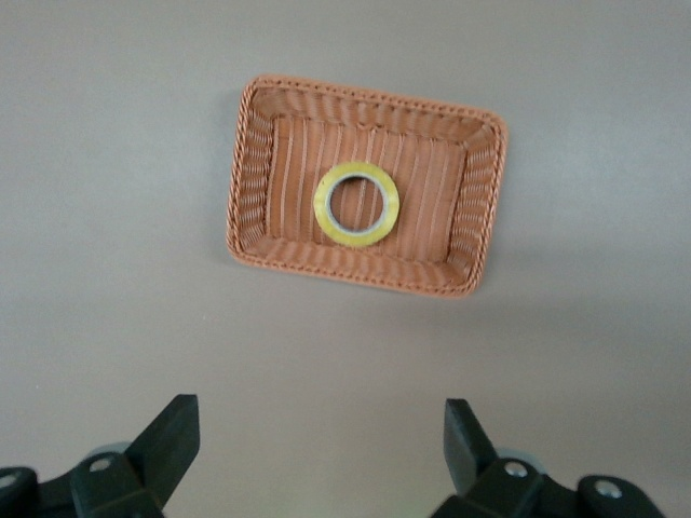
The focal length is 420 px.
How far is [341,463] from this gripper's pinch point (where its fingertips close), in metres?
0.564

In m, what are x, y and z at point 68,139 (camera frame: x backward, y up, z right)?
(-0.601, 0.180, -0.406)

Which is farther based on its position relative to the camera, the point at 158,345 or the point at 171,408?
the point at 158,345

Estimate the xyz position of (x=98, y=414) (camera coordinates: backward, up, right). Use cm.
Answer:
(-66.1, -24.1, -39.9)

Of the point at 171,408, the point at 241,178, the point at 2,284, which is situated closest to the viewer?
the point at 171,408

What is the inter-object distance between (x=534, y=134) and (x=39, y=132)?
2.336 feet

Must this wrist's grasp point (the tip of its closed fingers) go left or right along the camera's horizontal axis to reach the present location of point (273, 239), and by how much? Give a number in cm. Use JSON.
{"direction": "left", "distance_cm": 10.0}

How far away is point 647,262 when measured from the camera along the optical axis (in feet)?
2.013

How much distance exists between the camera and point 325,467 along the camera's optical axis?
668 millimetres

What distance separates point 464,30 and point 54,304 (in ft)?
2.379

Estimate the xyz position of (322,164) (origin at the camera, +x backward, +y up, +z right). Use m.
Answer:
(-0.599, 0.142, -0.038)

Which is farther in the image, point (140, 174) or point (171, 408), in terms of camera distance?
point (140, 174)

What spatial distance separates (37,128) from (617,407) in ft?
3.165

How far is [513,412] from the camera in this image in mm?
649

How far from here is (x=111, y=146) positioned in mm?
601

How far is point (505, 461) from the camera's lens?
110 mm

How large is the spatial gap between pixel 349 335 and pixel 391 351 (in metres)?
0.069

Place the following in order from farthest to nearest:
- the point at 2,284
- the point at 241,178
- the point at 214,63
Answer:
the point at 2,284
the point at 214,63
the point at 241,178

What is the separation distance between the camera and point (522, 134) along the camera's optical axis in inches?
23.25

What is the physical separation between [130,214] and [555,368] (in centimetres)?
68.3

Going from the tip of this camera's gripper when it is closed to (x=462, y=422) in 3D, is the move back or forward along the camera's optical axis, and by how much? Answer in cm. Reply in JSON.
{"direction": "back", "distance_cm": 3.4}

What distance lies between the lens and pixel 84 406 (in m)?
0.659

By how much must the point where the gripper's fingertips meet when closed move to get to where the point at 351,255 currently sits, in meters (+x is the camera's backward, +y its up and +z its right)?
(-0.443, 0.075, 0.014)

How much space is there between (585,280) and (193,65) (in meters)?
0.647

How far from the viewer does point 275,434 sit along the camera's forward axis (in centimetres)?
66.1

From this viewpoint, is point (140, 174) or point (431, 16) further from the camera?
point (140, 174)

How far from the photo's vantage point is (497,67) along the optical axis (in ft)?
1.897
